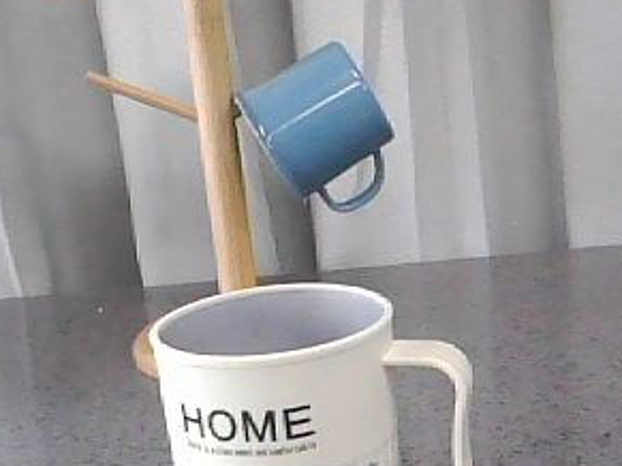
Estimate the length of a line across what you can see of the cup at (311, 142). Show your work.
Real span ≈ 6.8 cm
Edges: (274, 163), (379, 105)
Apparent span = √((379 − 274)² + (163 − 105)²) = 120 px
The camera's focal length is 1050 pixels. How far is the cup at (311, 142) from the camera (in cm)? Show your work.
Depth = focal length × real span ÷ apparent span = 1050 × 6.8 ÷ 120 = 59.5 cm
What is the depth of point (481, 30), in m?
0.733
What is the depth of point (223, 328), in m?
0.390
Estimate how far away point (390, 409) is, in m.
0.348
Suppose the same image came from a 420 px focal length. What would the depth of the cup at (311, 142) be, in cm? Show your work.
Depth = focal length × real span ÷ apparent span = 420 × 6.8 ÷ 120 = 23.8 cm
